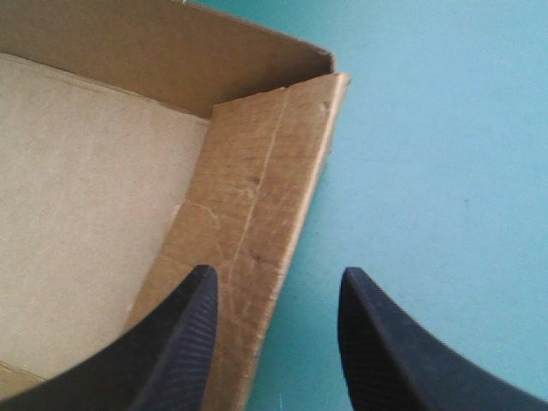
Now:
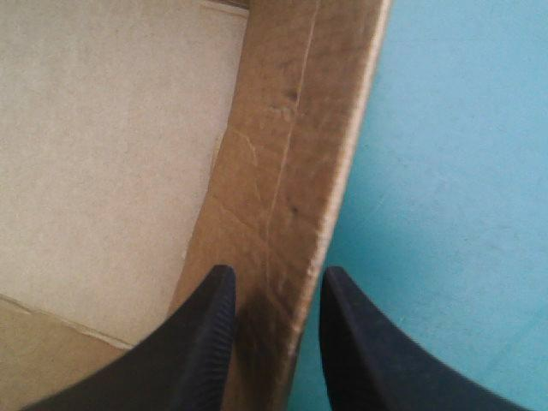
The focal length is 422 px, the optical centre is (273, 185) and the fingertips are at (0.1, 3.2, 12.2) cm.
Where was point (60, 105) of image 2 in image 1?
[70, 189]
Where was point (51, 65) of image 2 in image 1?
[68, 157]
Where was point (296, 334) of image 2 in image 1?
[260, 340]
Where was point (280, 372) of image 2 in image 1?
[246, 368]
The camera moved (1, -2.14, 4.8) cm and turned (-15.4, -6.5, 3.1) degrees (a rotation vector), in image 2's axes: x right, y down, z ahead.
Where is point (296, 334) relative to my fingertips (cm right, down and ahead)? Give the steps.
In image 1: (260, 340)
Lens distortion: small
Without the rotation = (260, 340) rotated by (15.4, 6.5, -3.1) degrees = (313, 220)
Parallax in y = 220 - 334 = -114 px
Pixels from centre = 220 - 185 = 35 px
Depth = (focal length * move down - pixels from centre * move ahead) / parallax = (422 * (-2.14) - 35 * 4.8) / (-114) = (-903.08 - 168) / (-114) = -1071.08 / (-114) = 9.4 cm
Right of the camera = (x - centre x) * depth / focal length = (296 - 273) * 9.4 / 422 = 0.5 cm
Down from the camera = (y - centre y) * depth / focal length = (334 - 185) * 9.4 / 422 = 3.3 cm
From the fingertips = (right, down, depth) - fingertips = (0.5, 3.3, 9.4) - (0.1, 3.2, 12.2) = (0.4, 0.1, -2.8) cm
Between the fingers? maybe
